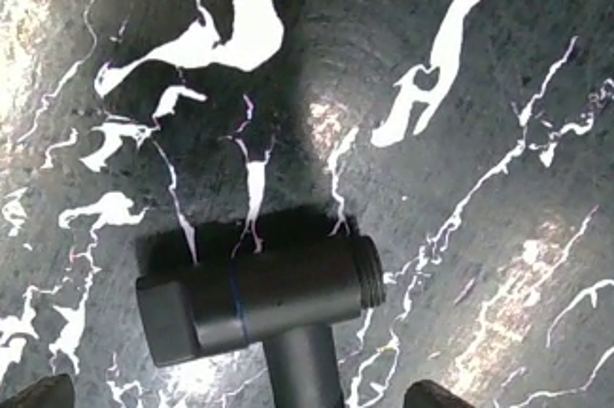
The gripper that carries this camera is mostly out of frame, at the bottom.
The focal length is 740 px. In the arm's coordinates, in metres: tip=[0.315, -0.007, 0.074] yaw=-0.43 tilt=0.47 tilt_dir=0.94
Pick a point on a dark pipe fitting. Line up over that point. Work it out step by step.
Dark pipe fitting: at (284, 301)
Going straight down, the gripper lands at: (222, 302)
Error right in the image ≈ 0.017 m
Error up in the image ≈ 0.000 m
Image right, in the arm's axes = (cos(yaw), sin(yaw)) = (cos(-0.43), sin(-0.43)) = (0.909, -0.417)
Image up, in the arm's axes = (-sin(yaw), cos(yaw)) = (0.417, 0.909)
Move = error right × image right + error up × image up = 0.017 × (0.909, -0.417) + 0.000 × (0.417, 0.909) = (0.015, -0.007) m
Target = tip + move = (0.315, -0.007) + (0.015, -0.007) = (0.330, -0.014) m
Distance to move = √(0.015² + (-0.007)²) = 0.017 m
Lined up already (within 0.02 m)? 0.017 < 0.02, so yes
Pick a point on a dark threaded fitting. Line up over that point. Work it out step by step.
Dark threaded fitting: at (367, 259)
Going straight down, the gripper lands at: (222, 302)
Error right in the image ≈ 0.039 m
Error up in the image ≈ 0.009 m
Image right, in the arm's axes = (cos(yaw), sin(yaw)) = (cos(-0.43), sin(-0.43)) = (0.909, -0.417)
Image up, in the arm's axes = (-sin(yaw), cos(yaw)) = (0.417, 0.909)
Move = error right × image right + error up × image up = 0.039 × (0.909, -0.417) + 0.009 × (0.417, 0.909) = (0.039, -0.008) m
Target = tip + move = (0.315, -0.007) + (0.039, -0.008) = (0.354, -0.015) m
Distance to move = √(0.039² + (-0.008)²) = 0.040 m
Lined up already (within 0.02 m)? 0.040 ≥ 0.02, so no
